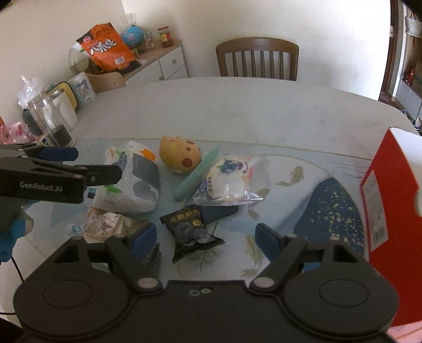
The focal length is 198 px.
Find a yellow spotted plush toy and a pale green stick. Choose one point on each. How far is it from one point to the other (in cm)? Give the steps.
Yellow spotted plush toy: at (179, 155), depth ~ 26.5 cm
Pale green stick: at (198, 174), depth ~ 26.2 cm
Difference in the image plane ~ 3.6 cm
Depth difference = 26.5 - 26.2 = 0.3 cm
Total distance = sqrt(difference in the image plane**2 + depth difference**2) = sqrt(3.6**2 + 0.3**2) = 3.6 cm
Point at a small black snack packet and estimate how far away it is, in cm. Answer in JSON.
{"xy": [191, 232], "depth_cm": 20.1}
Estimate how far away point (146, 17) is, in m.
0.891
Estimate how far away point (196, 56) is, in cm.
106.2
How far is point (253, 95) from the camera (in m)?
0.431
